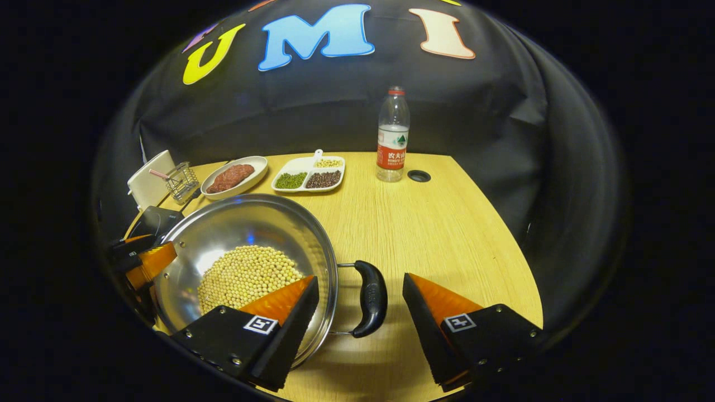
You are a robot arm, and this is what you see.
hey which is further back, the surface at x=344, y=175 or the pot @ x=240, y=223
The surface at x=344, y=175.

How far is the pot @ x=240, y=223 located from the surface at x=409, y=199?
29.7 cm.

I'm trying to tell which is farther from the camera, the beans @ x=246, y=276 or the surface at x=345, y=127.
The surface at x=345, y=127.

